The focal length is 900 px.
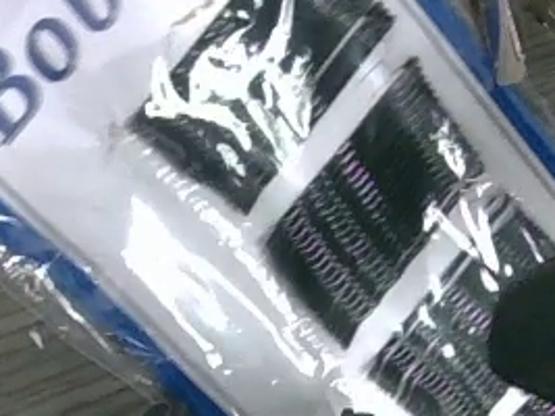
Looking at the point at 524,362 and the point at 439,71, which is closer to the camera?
the point at 524,362

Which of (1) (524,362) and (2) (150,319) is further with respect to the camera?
(2) (150,319)

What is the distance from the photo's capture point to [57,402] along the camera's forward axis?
0.468ft

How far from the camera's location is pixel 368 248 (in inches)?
6.02

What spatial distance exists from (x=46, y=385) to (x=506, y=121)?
0.09 meters

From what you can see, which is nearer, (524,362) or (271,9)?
(524,362)

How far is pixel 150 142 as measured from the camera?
0.14 meters

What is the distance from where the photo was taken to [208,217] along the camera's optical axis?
0.474 ft

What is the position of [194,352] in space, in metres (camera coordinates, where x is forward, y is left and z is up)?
(0.146, 0.014, -0.024)

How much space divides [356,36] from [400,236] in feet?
0.11

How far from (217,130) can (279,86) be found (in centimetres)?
1.2

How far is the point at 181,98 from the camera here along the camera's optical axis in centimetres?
14.2

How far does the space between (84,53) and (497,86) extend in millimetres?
70

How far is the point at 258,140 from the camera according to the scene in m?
0.15

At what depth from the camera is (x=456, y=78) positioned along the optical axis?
156 mm

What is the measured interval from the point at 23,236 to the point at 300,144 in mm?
46

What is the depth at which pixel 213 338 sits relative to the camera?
5.75 inches

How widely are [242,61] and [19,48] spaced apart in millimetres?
34

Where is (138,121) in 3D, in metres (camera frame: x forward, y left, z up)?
(0.141, 0.021, 0.013)

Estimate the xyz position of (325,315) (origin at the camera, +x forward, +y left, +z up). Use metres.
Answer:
(0.151, -0.008, -0.018)

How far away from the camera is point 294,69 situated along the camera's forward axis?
0.483 ft
